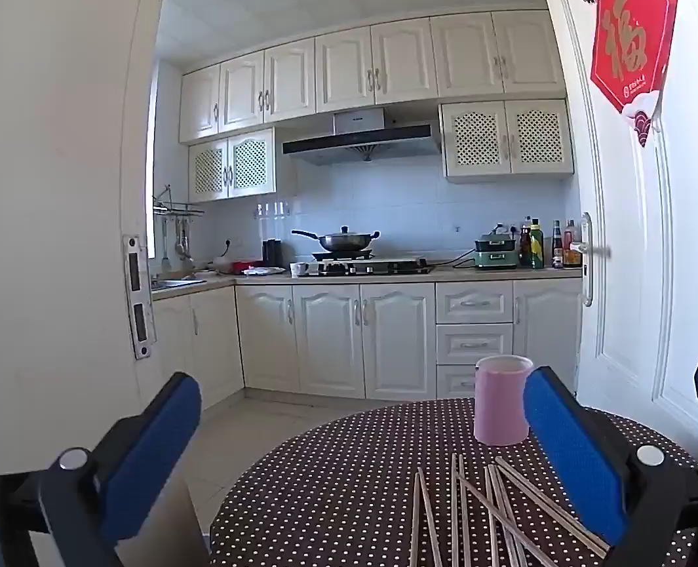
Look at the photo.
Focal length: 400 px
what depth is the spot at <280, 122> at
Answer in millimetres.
2440 mm
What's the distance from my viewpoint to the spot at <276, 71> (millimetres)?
2362 mm
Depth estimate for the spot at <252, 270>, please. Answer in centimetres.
262.1 cm
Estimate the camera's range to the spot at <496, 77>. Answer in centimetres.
195.6 cm
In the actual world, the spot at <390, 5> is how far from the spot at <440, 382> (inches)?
84.7 in
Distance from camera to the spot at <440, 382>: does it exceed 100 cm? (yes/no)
Yes
